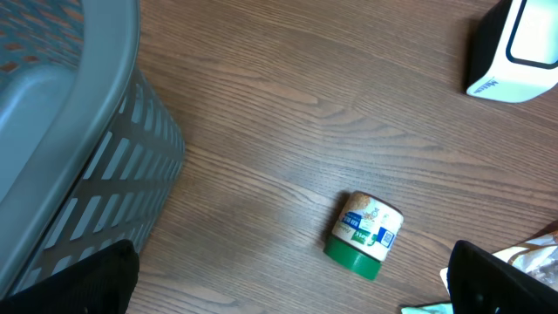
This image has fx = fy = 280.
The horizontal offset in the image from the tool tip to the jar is 88 millimetres to the right.
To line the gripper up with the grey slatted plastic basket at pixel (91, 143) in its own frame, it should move 65 millimetres to the left and 33 millimetres up.
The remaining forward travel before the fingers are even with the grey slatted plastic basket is 20 millimetres.
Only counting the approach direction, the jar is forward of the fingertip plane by 166 millimetres.
